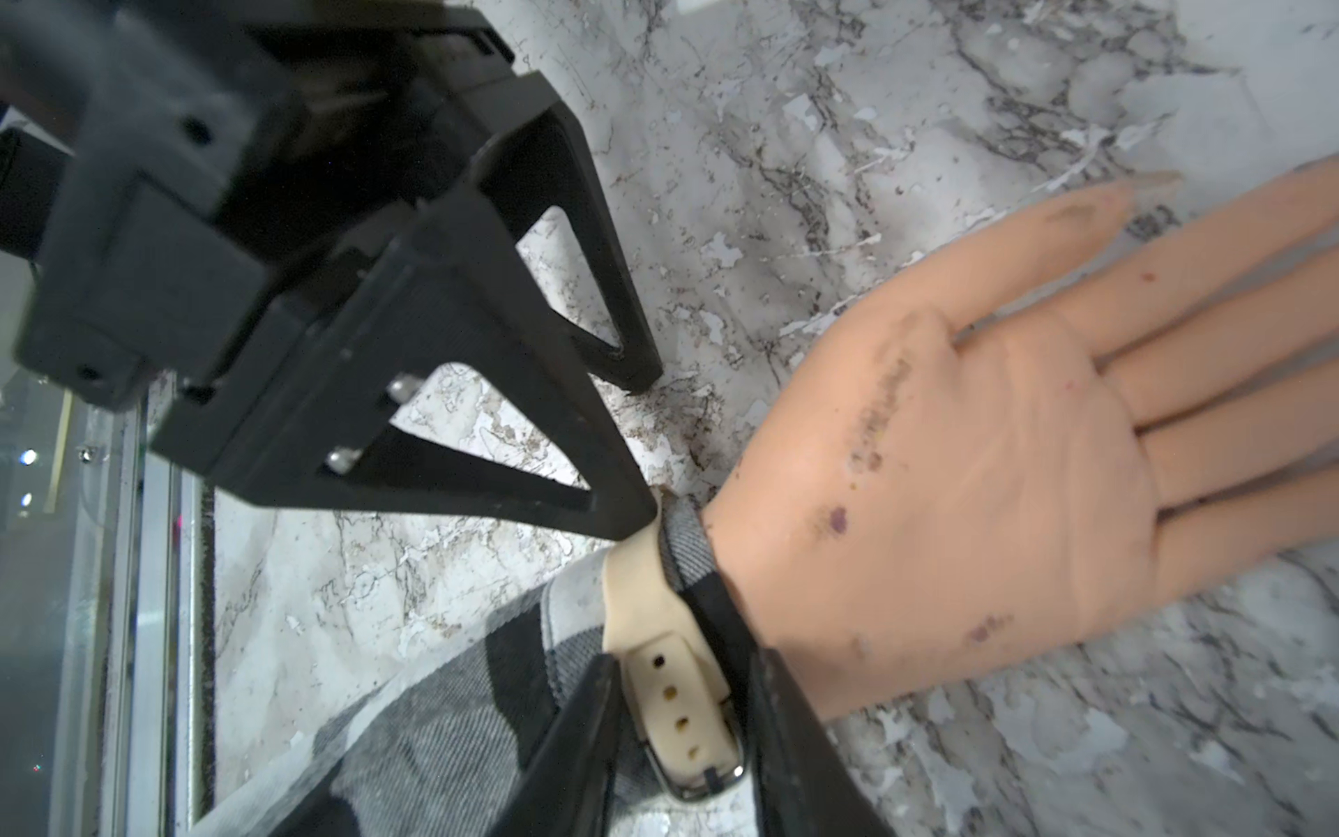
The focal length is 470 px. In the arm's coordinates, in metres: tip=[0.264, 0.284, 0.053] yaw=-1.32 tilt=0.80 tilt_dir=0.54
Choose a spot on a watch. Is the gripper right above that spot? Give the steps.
Watch: at (667, 696)
Spot straight below the gripper: (675, 683)
Gap right in the image: about -0.001 m
Gap up in the image: about -0.002 m
Image right, in the arm's axes = (cos(yaw), sin(yaw)) = (cos(-1.32), sin(-1.32)) = (0.248, -0.969)
Image up, in the arm's axes = (-sin(yaw), cos(yaw)) = (0.969, 0.248)
Move = gap right * image right + gap up * image up = -0.001 * (0.248, -0.969) + (-0.002) * (0.969, 0.248) = (-0.002, 0.000) m
New position = tip + move = (0.264, 0.284) + (-0.002, 0.000) = (0.262, 0.284) m
Length of the move = sqrt((-0.002)^2 + 0.000^2) = 0.002 m
Lined up (within 0.02 m)? 0.002 < 0.02, so yes
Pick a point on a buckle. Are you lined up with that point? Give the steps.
Buckle: at (713, 778)
Spot straight below the gripper: (675, 683)
Gap right in the image: about 0.006 m
Gap up in the image: about -0.016 m
Image right, in the arm's axes = (cos(yaw), sin(yaw)) = (cos(-1.32), sin(-1.32)) = (0.248, -0.969)
Image up, in the arm's axes = (-sin(yaw), cos(yaw)) = (0.969, 0.248)
Move = gap right * image right + gap up * image up = 0.006 * (0.248, -0.969) + (-0.016) * (0.969, 0.248) = (-0.014, -0.010) m
New position = tip + move = (0.264, 0.284) + (-0.014, -0.010) = (0.250, 0.274) m
Length of the move = sqrt((-0.014)^2 + (-0.010)^2) = 0.017 m
Lined up (within 0.02 m)? 0.017 < 0.02, so yes
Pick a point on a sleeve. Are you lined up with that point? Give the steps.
Sleeve: at (435, 725)
Spot straight below the gripper: (675, 683)
Gap right in the image: about -0.053 m
Gap up in the image: about -0.010 m
Image right, in the arm's axes = (cos(yaw), sin(yaw)) = (cos(-1.32), sin(-1.32)) = (0.248, -0.969)
Image up, in the arm's axes = (-sin(yaw), cos(yaw)) = (0.969, 0.248)
Move = gap right * image right + gap up * image up = -0.053 * (0.248, -0.969) + (-0.010) * (0.969, 0.248) = (-0.023, 0.049) m
New position = tip + move = (0.264, 0.284) + (-0.023, 0.049) = (0.241, 0.333) m
Length of the move = sqrt((-0.023)^2 + 0.049^2) = 0.054 m
Lined up (within 0.02 m)? 0.054 >= 0.02, so no
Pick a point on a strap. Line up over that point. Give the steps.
Strap: at (637, 579)
Spot straight below the gripper: (675, 683)
Gap right in the image: about -0.008 m
Gap up in the image: about 0.018 m
Image right, in the arm's axes = (cos(yaw), sin(yaw)) = (cos(-1.32), sin(-1.32)) = (0.248, -0.969)
Image up, in the arm's axes = (-sin(yaw), cos(yaw)) = (0.969, 0.248)
Move = gap right * image right + gap up * image up = -0.008 * (0.248, -0.969) + 0.018 * (0.969, 0.248) = (0.015, 0.012) m
New position = tip + move = (0.264, 0.284) + (0.015, 0.012) = (0.279, 0.296) m
Length of the move = sqrt(0.015^2 + 0.012^2) = 0.019 m
Lined up to begin with (within 0.02 m)? 0.019 < 0.02, so yes
